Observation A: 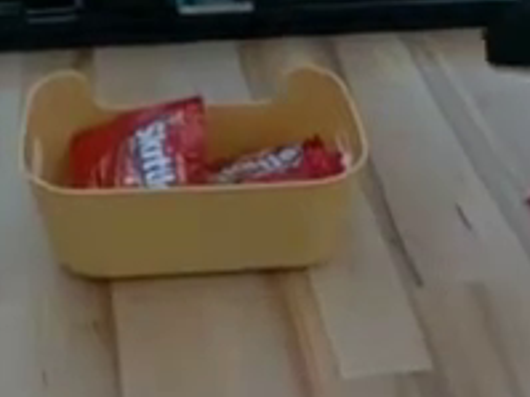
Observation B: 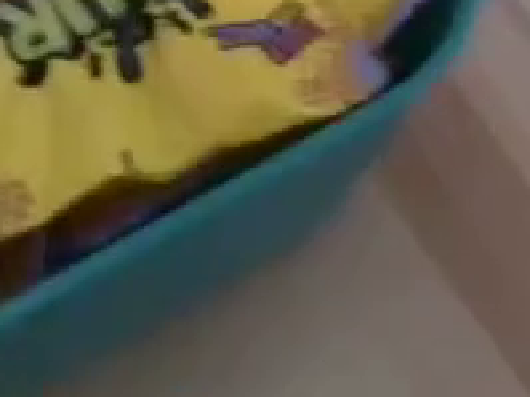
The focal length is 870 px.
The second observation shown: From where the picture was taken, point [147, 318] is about 15 cm away.
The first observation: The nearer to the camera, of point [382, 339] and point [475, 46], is point [382, 339].
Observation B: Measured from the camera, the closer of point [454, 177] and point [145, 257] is point [145, 257].
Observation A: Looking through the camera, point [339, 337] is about 38 cm away.
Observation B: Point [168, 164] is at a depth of 12 cm.
